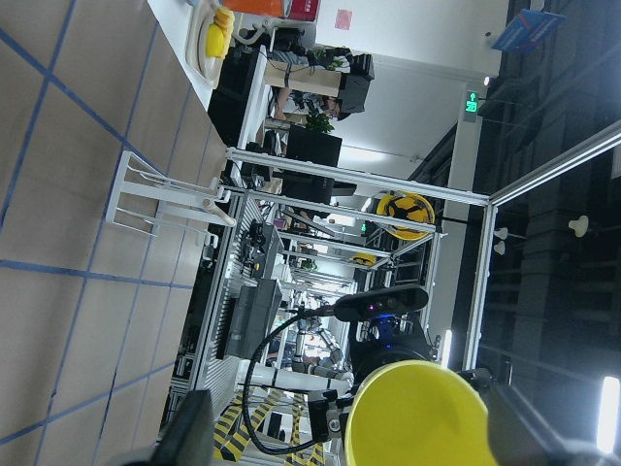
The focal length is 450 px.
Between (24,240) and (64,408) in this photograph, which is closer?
(24,240)

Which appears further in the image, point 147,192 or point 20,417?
point 147,192

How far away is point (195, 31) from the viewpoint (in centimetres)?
118.2

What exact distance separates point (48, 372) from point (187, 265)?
0.650 meters

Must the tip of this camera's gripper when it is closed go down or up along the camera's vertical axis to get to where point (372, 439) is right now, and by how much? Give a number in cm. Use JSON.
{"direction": "down", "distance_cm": 5.9}

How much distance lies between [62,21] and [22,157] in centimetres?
17.9

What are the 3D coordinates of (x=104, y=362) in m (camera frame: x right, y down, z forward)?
(-0.415, 0.254, 0.894)

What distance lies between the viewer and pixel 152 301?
1.106 metres

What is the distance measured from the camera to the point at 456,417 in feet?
0.824

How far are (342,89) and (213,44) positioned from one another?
1.086 meters

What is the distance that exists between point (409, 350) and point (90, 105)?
1.890ft

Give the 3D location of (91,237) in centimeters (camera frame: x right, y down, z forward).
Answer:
(-36.7, 0.4, 74.6)

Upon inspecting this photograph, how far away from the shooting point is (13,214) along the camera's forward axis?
54.4 centimetres

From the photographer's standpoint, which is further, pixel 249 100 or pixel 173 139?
pixel 249 100

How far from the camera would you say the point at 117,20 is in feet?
2.261

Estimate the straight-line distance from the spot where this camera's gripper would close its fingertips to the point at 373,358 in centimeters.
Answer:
22.7

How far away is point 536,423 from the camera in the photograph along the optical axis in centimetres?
11.8

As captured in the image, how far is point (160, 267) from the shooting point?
1.104m

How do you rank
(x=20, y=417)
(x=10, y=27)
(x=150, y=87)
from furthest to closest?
(x=150, y=87) → (x=20, y=417) → (x=10, y=27)

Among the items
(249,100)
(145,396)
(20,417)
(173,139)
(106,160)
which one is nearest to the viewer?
(20,417)

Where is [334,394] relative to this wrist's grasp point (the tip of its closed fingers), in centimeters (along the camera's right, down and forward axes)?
(0.4, 6.7, 19.1)

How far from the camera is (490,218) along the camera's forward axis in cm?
140.4

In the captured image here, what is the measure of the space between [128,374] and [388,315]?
2.751 feet

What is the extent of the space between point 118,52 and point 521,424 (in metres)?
0.772

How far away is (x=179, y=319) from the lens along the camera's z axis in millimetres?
1355

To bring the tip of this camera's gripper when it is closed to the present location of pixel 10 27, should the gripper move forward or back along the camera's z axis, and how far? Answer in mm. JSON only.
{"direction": "forward", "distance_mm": 318}

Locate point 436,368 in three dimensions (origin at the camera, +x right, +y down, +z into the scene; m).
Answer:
(0.071, 0.077, 0.261)
